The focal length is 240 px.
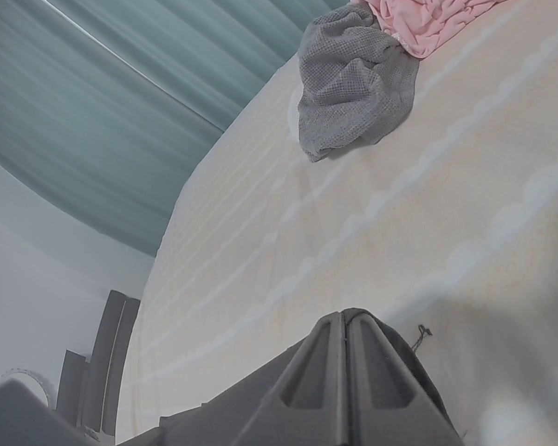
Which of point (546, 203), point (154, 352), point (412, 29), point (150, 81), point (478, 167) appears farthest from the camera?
point (150, 81)

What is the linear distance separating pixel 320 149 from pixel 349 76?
0.259 feet

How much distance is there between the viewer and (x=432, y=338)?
10.3 cm

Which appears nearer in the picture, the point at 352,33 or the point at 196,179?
the point at 352,33

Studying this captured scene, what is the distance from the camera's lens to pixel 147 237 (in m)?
2.316

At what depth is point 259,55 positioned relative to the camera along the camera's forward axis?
1176 mm

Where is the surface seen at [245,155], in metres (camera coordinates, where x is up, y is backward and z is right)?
(0.160, -0.577, -0.085)

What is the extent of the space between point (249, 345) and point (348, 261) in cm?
13.7

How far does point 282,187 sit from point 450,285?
0.246 m

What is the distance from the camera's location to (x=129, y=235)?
2289mm

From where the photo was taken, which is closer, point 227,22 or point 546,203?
point 546,203

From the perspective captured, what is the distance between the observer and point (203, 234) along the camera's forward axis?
0.548 m

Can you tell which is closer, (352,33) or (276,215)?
(352,33)

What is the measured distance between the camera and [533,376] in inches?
2.21

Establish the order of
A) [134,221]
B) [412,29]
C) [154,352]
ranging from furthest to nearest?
[134,221] > [154,352] > [412,29]

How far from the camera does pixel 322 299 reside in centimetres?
18.0

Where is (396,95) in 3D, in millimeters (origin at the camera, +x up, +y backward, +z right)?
(116, -181, 103)

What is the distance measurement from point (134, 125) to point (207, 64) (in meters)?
0.668

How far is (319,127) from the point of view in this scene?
0.787 ft

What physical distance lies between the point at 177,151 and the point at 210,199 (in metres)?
1.199

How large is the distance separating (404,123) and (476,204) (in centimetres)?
11.1

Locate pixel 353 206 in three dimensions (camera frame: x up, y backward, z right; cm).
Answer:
(1.3, -19.5, 6.1)

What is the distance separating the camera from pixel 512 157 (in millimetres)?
94
